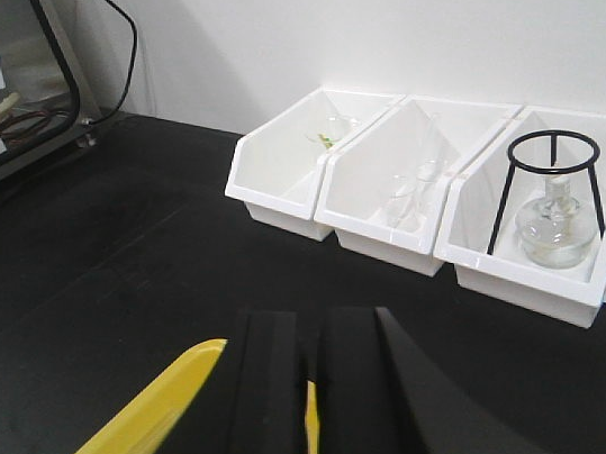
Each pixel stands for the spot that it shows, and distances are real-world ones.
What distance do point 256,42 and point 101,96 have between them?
561 millimetres

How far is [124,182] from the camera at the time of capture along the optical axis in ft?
3.191

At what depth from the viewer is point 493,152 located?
585mm

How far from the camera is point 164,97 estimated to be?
3.722 feet

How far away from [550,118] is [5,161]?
0.921 meters

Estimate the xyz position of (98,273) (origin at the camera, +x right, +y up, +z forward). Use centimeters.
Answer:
(-27.7, -6.3, 76.0)

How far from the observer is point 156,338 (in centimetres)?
63.1

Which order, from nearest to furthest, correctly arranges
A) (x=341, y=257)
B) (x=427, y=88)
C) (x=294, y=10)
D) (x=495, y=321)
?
(x=495, y=321) < (x=341, y=257) < (x=427, y=88) < (x=294, y=10)

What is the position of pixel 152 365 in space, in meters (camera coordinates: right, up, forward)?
(-0.159, -0.147, 0.598)

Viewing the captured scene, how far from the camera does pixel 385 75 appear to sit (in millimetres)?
761

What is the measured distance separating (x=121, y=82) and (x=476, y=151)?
2.859ft

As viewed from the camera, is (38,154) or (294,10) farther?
(38,154)

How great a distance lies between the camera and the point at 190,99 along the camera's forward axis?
1.083m

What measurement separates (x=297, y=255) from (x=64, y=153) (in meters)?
0.652

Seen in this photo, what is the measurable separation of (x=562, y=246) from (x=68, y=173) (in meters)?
0.867

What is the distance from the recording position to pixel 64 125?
1087 mm

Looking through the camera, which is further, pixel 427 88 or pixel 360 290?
pixel 427 88

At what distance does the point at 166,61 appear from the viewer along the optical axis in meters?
1.060

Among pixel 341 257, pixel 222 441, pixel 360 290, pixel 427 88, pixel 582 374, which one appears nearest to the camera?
pixel 222 441

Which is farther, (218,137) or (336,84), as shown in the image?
(218,137)

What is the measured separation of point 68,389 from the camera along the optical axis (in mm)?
597

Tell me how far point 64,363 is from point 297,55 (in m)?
0.532

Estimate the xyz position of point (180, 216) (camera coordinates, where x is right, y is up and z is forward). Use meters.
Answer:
(-0.185, 0.016, 0.840)
